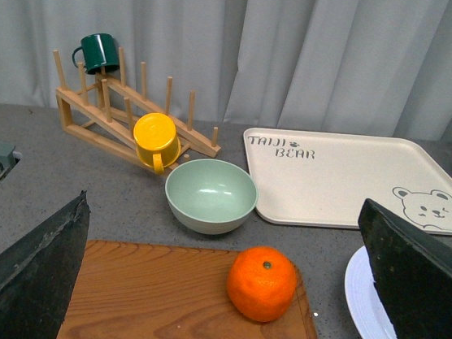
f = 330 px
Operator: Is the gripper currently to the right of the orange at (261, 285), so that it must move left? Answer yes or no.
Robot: No.
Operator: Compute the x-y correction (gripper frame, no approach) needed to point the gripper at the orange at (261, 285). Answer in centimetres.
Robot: Right 6.1 centimetres, then down 21.8 centimetres.
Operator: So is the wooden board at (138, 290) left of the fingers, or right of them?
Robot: Left.
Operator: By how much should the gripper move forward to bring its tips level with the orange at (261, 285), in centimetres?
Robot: Roughly 13.5 centimetres.
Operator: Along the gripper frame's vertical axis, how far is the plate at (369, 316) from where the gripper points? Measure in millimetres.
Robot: Down 272 millimetres.
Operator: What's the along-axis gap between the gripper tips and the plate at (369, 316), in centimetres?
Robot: Roughly 13.6 centimetres.
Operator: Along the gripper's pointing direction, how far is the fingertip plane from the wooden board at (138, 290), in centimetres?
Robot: Roughly 16.8 centimetres.
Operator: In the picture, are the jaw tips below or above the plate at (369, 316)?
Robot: Above.
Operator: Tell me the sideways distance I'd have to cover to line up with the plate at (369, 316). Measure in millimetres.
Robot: Right 187 millimetres.
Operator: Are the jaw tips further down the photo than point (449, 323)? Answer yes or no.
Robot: No.
